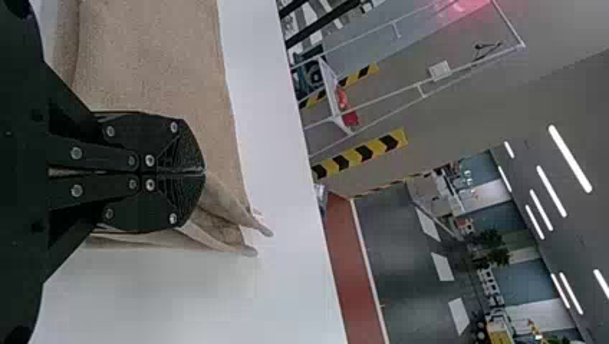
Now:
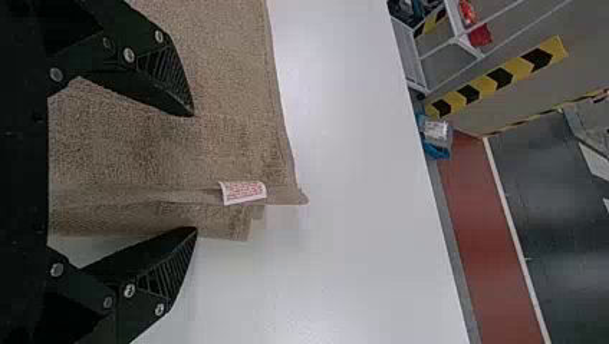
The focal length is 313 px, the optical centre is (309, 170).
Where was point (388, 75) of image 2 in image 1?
[299, 157]
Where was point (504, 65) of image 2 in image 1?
[367, 143]
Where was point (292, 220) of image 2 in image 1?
[240, 271]
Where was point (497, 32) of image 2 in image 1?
[362, 118]
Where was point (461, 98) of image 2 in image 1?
[335, 165]
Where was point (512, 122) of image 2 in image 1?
[371, 188]
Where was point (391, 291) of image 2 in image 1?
[304, 326]
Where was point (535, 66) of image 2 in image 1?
[387, 148]
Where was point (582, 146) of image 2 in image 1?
[417, 210]
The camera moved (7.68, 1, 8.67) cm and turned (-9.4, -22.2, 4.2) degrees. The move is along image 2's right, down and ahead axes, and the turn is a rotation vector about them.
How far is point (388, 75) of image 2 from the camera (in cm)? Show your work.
In image 1: (299, 157)
Lens distortion: small
With the camera's turn undone = (299, 157) rotated by (9.4, 22.2, -4.2) degrees = (423, 98)
Disparity in x = 423 − 388 = 35 px
Pixels from centre = 423 − 309 = 114 px
Depth = (focal length × move right − pixels from centre × move ahead) / disparity = (313 × 7.68 − 114 × 8.67) / 35 = (2403.84 − 988.38) / 35 = 1415.46 / 35 = 40.4 cm
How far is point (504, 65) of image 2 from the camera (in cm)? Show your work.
In image 1: (367, 143)
Lens distortion: small
With the camera's turn undone = (367, 143) rotated by (9.4, 22.2, -4.2) degrees = (510, 70)
Disparity in x = 510 − 504 = 6 px, too small to triangulate
Estimated depth ≈ 177.3 cm
